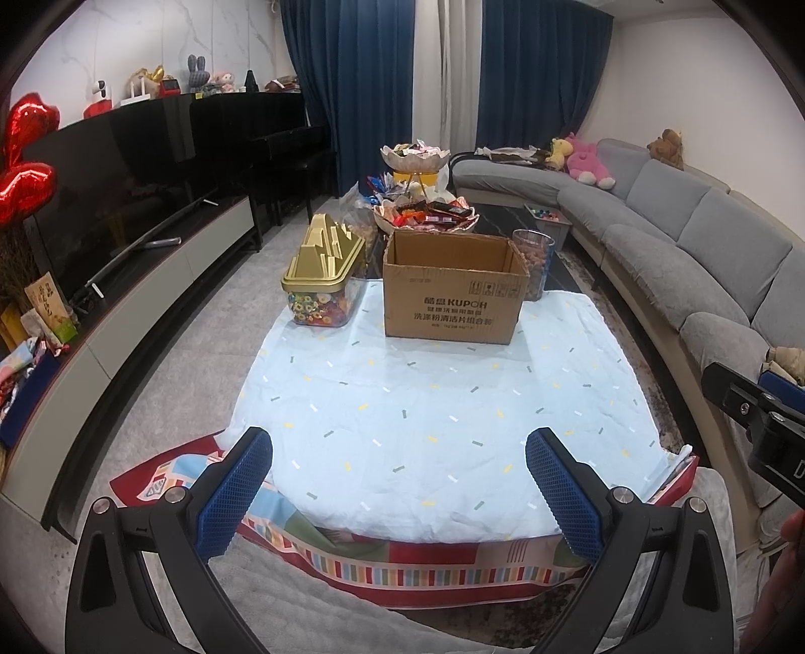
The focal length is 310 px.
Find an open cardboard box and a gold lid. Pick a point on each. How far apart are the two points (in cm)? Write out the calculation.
Open cardboard box: pixel (453, 290), depth ≈ 47.7 cm
Gold lid: pixel (325, 282), depth ≈ 52.2 cm
Gap across the image ≈ 21.5 cm
Depth gap = 52.2 - 47.7 = 4.5 cm
Total distance = sqrt(gap across the image^2 + depth gap^2) = sqrt(21.5^2 + 4.5^2) = 22.0 cm
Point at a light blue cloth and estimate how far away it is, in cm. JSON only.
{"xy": [433, 418], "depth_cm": 43.4}
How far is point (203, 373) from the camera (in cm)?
104.4
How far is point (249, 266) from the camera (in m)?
1.667
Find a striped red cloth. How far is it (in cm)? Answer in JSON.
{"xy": [403, 564], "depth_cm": 37.0}
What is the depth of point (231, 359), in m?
1.103
